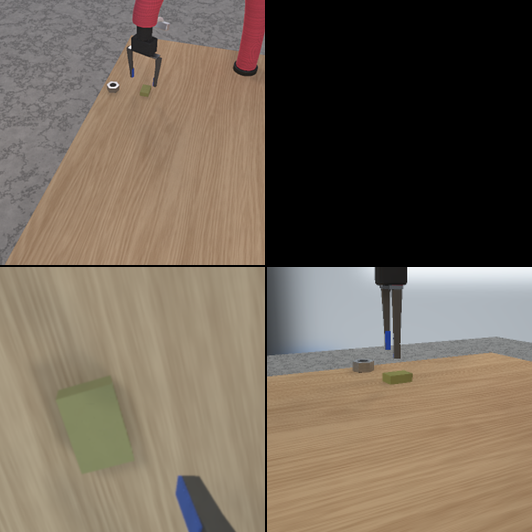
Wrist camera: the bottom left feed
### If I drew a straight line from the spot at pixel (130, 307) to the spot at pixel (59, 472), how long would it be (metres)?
around 0.104 m

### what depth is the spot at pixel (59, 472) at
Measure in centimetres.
around 22.8 cm

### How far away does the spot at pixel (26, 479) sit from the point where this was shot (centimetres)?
around 22.7 cm

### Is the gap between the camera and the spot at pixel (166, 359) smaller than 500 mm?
yes

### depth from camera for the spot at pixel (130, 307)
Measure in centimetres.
around 20.0 cm

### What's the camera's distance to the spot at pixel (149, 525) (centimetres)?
around 24.7 cm

